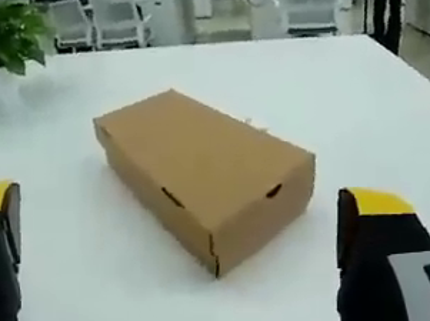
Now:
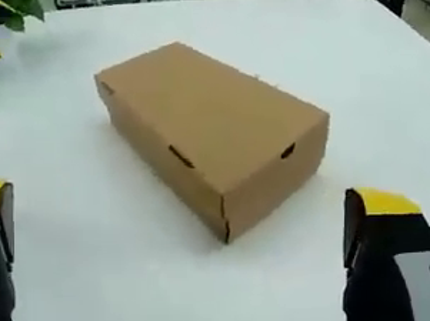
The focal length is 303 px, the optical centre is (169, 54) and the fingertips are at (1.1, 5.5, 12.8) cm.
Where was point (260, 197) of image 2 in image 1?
[249, 235]
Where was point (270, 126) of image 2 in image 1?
[257, 168]
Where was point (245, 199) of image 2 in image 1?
[233, 236]
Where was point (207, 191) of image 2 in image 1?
[197, 229]
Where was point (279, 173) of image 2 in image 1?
[266, 212]
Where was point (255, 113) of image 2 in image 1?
[243, 157]
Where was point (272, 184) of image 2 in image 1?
[260, 223]
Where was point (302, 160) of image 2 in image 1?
[289, 200]
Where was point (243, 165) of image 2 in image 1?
[231, 204]
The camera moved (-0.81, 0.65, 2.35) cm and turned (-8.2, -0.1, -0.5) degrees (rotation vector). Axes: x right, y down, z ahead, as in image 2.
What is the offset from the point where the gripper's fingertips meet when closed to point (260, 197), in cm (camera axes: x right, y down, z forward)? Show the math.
Same point in image 1: (249, 235)
Lens distortion: significant, but it mostly cancels in the depth
Corrected for the turn = (249, 235) rotated by (8.2, 0.1, 0.5) degrees = (243, 181)
Disparity in x = 243 - 260 = -17 px
Pixels from centre = 243 - 169 = 74 px
Depth = (focal length * move right - pixels from centre * move ahead) / disparity = (303 * (-0.81) - 74 * 2.35) / (-17) = (-245.43 - 173.9) / (-17) = -419.33 / (-17) = 24.7 cm
Right of the camera ~ 8.4 cm
Down from the camera ~ 13.2 cm
Offset = (right, down, depth) - fingertips = (8.4, 13.2, 24.7) - (1.1, 5.5, 12.8) = (7.3, 7.7, 11.9) cm
Between the fingers? no
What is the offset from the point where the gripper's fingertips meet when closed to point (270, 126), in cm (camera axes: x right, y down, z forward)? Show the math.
Same point in image 1: (257, 168)
Lens distortion: too large to triangulate
Depth ~ 28.4 cm
Right of the camera ~ 10.1 cm
Down from the camera ~ 7.1 cm
Offset = (right, down, depth) - fingertips = (10.1, 7.1, 28.4) - (1.1, 5.5, 12.8) = (9.0, 1.6, 15.6) cm
Between the fingers? no
